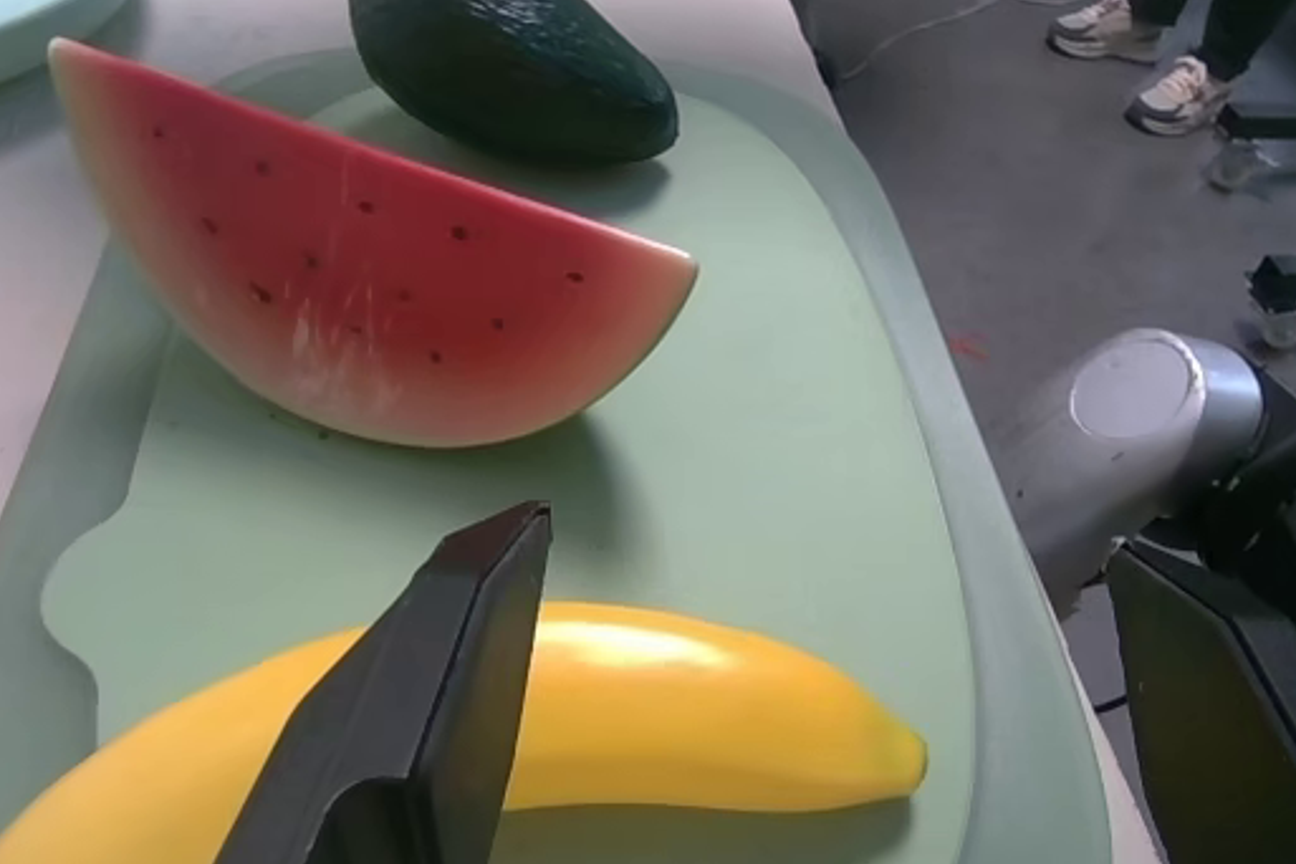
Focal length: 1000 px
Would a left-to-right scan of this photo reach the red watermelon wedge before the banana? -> yes
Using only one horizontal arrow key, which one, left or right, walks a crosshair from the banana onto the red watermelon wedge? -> left
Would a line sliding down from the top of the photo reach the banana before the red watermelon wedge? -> no
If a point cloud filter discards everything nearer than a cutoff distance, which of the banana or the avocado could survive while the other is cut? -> the avocado
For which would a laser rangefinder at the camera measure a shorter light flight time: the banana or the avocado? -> the banana
